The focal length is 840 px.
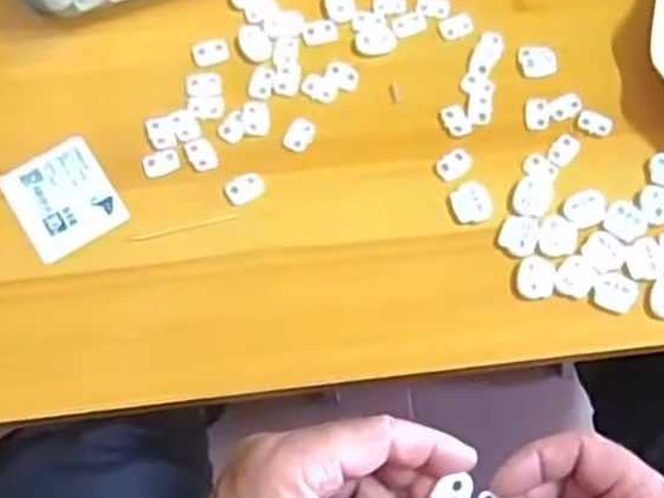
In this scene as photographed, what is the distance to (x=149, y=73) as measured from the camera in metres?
0.505

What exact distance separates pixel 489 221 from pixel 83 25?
0.260 meters

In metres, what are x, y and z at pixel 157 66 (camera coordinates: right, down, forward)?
(-0.095, -0.100, 0.505)

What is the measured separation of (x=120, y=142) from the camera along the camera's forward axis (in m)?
0.491

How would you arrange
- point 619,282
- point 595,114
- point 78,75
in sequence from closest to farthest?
point 619,282 → point 595,114 → point 78,75

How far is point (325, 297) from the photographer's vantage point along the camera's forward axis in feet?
1.412

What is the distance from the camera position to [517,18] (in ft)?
1.621

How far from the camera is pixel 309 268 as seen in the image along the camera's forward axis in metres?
0.438

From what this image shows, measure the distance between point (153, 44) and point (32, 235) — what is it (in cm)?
12.8

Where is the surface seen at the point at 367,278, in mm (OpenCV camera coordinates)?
(19, 16, 435)

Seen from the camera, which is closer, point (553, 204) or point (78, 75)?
point (553, 204)

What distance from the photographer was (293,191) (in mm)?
467

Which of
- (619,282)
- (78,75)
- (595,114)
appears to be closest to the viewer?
(619,282)

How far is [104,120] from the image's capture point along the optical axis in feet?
1.630

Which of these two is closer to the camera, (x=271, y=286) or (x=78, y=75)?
(x=271, y=286)

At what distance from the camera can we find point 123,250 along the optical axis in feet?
1.530

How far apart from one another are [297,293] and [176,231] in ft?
0.259

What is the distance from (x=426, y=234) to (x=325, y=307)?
68 millimetres

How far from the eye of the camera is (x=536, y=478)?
343mm

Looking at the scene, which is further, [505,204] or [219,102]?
[219,102]

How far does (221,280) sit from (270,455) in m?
0.149

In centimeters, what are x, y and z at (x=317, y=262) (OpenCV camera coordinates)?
(-0.7, 0.8, 44.0)

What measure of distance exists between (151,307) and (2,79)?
16.5cm
